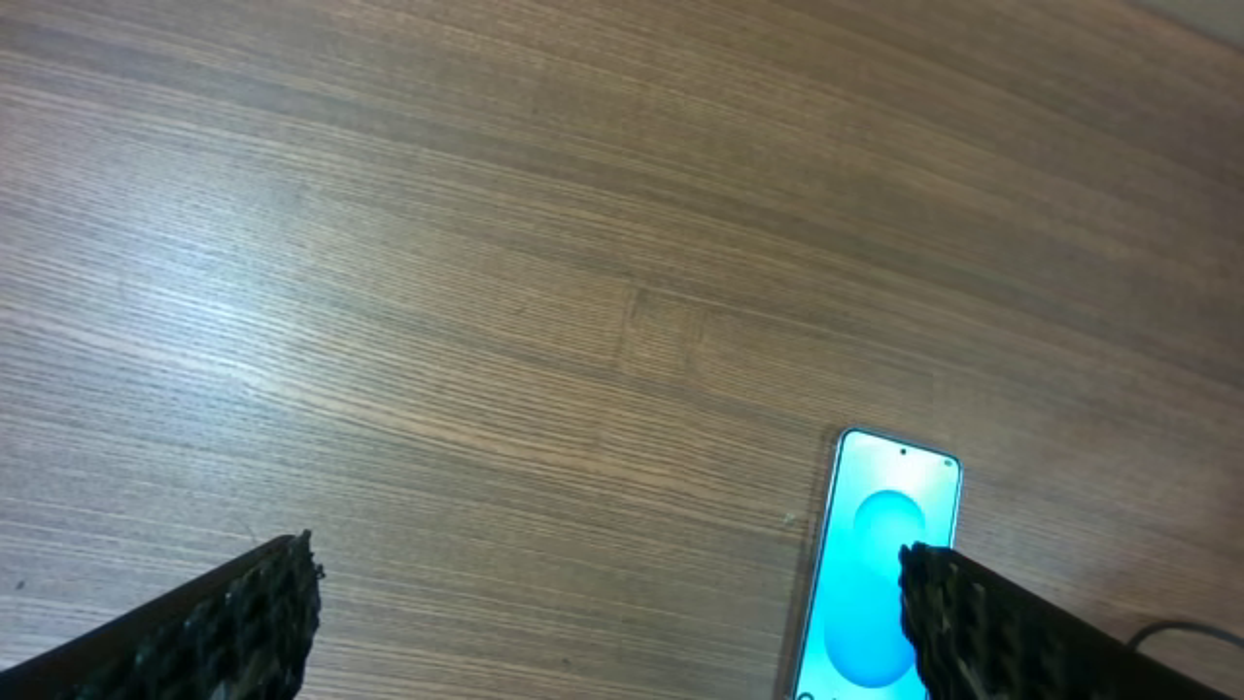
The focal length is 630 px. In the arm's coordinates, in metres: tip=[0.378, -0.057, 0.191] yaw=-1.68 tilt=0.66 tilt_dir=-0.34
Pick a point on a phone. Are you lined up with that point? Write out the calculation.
Phone: at (897, 483)
Spot straight below the gripper: (539, 502)
Offset right in the image ≈ 0.181 m
Offset up in the image ≈ 0.010 m
Image right, in the arm's axes = (cos(yaw), sin(yaw)) = (cos(-1.68), sin(-1.68)) = (-0.109, -0.994)
Image up, in the arm's axes = (-sin(yaw), cos(yaw)) = (0.994, -0.109)
Move = offset right × image right + offset up × image up = 0.181 × (-0.109, -0.994) + 0.010 × (0.994, -0.109) = (-0.010, -0.181) m
Target = tip + move = (0.378, -0.057) + (-0.010, -0.181) = (0.368, -0.238) m
Length of the move = √((-0.010)² + (-0.181)²) = 0.181 m
Lined up (within 0.02 m)? 0.181 ≥ 0.02, so no
